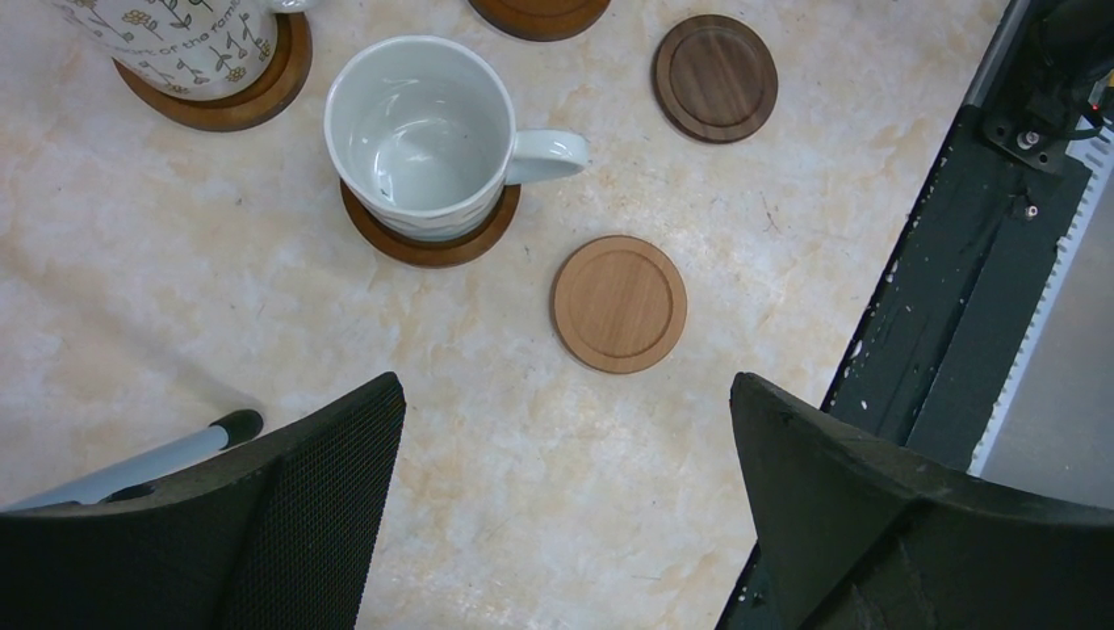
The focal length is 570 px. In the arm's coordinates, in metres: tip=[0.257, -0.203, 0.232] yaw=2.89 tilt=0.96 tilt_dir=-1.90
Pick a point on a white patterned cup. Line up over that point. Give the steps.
White patterned cup: pixel (195, 45)
Where the gripper would land: (526, 374)
Error right in the picture ≈ -0.170 m
Error up in the picture ≈ 0.163 m
Picture right, in the arm's axes = (cos(yaw), sin(yaw)) = (cos(2.89), sin(2.89)) = (-0.969, 0.249)
Picture up, in the arm's axes = (-sin(yaw), cos(yaw)) = (-0.249, -0.969)
Move = error right × picture right + error up × picture up = -0.170 × (-0.969, 0.249) + 0.163 × (-0.249, -0.969) = (0.124, -0.200) m
New position = tip + move = (0.257, -0.203) + (0.124, -0.200) = (0.381, -0.403) m
Length of the move = √(0.124² + (-0.200)²) = 0.235 m
Lined up already (within 0.02 m)? 0.235 ≥ 0.02, so no
